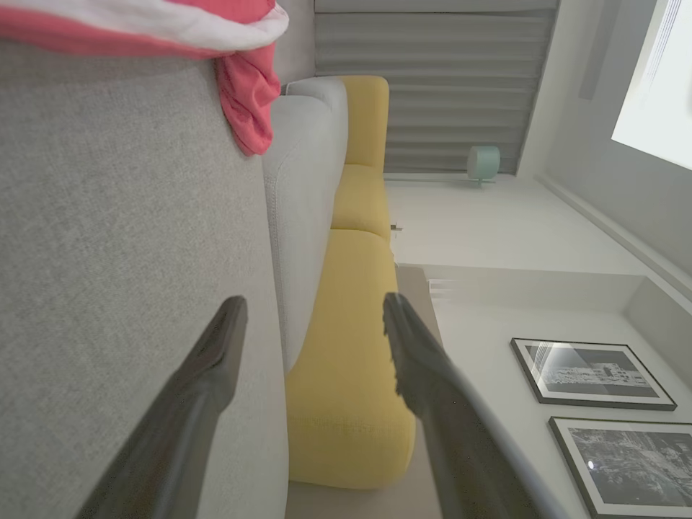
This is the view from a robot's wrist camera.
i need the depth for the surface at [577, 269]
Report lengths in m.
About 2.191 m.
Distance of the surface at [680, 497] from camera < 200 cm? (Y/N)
Y
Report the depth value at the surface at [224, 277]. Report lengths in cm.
About 26.2 cm.
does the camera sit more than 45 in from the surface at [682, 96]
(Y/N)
Y
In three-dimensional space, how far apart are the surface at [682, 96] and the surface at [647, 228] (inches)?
The distance is about 34.2 in.
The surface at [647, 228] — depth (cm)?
I'd estimate 250.3 cm.
